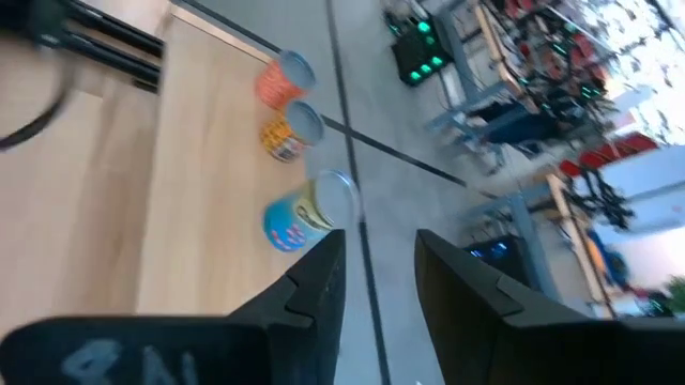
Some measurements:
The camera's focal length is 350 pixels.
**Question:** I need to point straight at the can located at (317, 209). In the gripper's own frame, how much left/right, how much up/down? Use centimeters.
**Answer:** Left: 3.6cm, down: 8.5cm.

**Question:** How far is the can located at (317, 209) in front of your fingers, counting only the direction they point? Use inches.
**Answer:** 8.7in.

